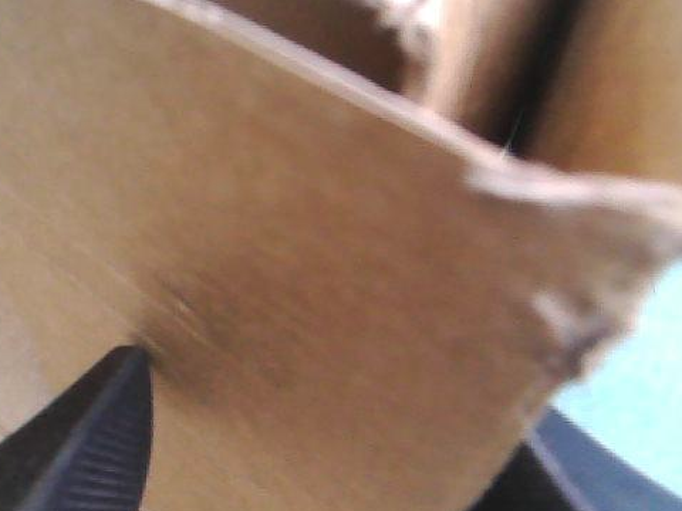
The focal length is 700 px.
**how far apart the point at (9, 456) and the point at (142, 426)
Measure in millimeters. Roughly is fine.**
31 mm or so.

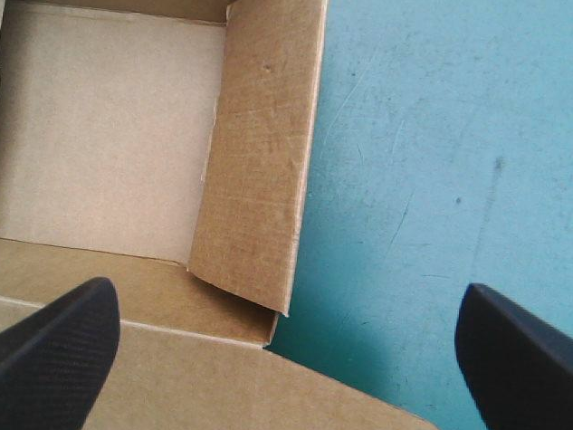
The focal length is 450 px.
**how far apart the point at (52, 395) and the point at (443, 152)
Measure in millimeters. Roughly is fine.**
287 mm or so.

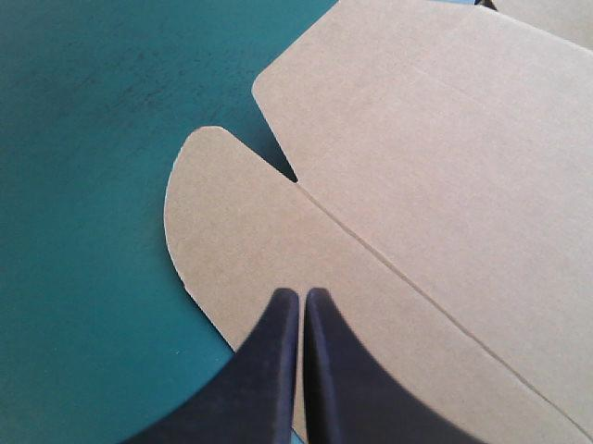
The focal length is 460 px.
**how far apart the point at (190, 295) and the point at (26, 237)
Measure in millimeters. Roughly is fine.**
135 mm or so.

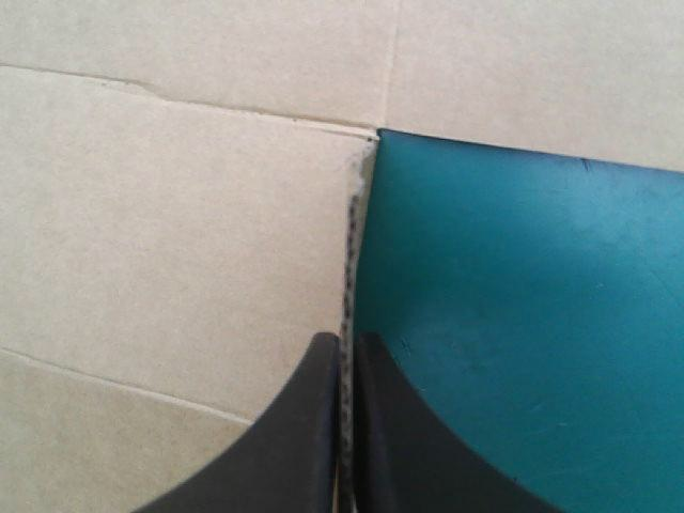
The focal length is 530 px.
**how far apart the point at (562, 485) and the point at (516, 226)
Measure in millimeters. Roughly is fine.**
85 mm or so.

